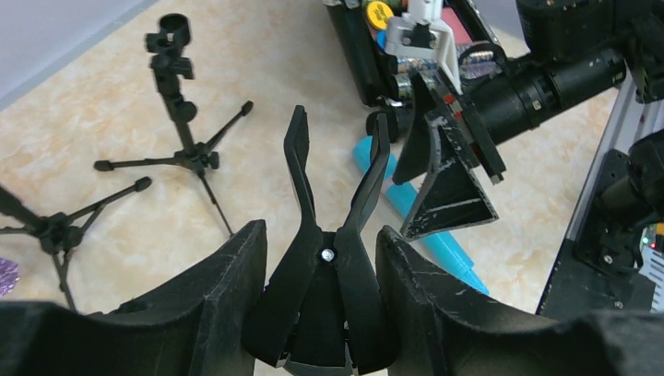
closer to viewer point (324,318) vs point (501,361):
point (501,361)
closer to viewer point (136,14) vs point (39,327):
point (39,327)
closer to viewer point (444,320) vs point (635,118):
point (444,320)
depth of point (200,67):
0.584 m
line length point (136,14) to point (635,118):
0.812 m
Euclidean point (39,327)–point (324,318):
0.082 m
